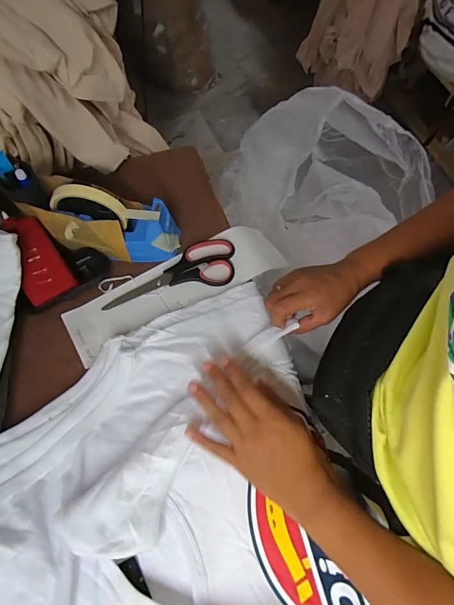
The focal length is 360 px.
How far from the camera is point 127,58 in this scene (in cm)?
143.3

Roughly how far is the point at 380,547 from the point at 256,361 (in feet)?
0.655

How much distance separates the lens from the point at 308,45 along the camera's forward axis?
1.297 meters

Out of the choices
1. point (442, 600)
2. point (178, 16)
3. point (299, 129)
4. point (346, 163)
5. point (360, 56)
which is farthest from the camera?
point (178, 16)

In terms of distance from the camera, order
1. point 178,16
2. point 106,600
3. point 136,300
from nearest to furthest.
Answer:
point 106,600
point 136,300
point 178,16

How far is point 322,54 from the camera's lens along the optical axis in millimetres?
1266

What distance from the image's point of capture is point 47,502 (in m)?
0.353

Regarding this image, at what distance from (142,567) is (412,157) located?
2.817 ft

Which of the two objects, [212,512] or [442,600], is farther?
[212,512]

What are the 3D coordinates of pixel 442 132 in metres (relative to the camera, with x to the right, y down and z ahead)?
(0.926, -0.733, 1.541)

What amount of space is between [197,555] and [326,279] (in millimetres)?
316

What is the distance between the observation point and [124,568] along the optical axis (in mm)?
334

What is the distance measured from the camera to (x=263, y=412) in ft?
1.086

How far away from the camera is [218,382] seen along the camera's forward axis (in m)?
0.357

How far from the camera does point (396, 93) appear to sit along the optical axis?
59.27 inches

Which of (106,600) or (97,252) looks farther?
(97,252)

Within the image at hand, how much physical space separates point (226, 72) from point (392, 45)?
2.707 ft

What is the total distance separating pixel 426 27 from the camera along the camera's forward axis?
3.359ft

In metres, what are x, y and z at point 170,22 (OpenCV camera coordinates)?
(-0.218, -1.077, 1.374)

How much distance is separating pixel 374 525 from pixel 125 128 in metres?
0.664

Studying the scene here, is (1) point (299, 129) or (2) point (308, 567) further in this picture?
(1) point (299, 129)

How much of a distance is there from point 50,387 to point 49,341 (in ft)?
0.190

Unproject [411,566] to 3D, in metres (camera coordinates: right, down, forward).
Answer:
(0.142, 0.202, 0.274)
